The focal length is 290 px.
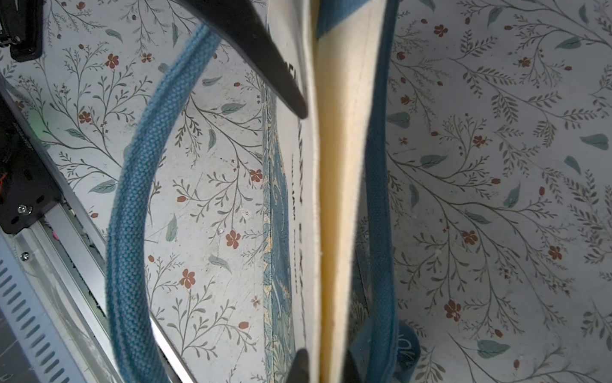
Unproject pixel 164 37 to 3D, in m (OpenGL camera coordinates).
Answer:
(-0.185, 0.189, -0.403)

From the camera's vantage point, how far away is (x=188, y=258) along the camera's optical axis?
33.6 centimetres

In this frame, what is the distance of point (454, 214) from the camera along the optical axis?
1.018 ft

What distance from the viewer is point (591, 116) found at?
314 millimetres

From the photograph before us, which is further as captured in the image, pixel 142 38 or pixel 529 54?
pixel 142 38

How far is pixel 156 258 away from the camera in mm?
341

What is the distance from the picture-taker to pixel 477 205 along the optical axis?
30.9 centimetres

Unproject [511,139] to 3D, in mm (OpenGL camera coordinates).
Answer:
(241, 56, -320)

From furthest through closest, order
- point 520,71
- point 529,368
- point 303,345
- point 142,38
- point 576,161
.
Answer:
point 142,38 → point 520,71 → point 576,161 → point 529,368 → point 303,345

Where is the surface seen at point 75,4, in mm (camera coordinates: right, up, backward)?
(-315, 240, -431)

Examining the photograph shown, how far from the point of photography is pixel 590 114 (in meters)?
0.314

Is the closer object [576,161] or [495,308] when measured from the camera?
[495,308]

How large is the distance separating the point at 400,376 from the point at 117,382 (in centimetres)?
29.8

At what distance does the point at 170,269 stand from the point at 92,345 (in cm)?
10.9

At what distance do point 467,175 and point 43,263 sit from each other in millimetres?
496

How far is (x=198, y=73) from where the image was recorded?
10.5cm

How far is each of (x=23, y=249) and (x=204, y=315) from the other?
23.0 centimetres

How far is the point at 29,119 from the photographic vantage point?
0.399 m

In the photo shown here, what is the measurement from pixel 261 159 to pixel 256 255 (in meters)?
0.106

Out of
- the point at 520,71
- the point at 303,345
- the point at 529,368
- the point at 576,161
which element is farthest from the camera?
the point at 520,71

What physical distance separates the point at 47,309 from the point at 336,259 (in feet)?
1.348

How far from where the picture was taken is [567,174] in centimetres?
30.4

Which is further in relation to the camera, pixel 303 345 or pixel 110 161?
pixel 110 161
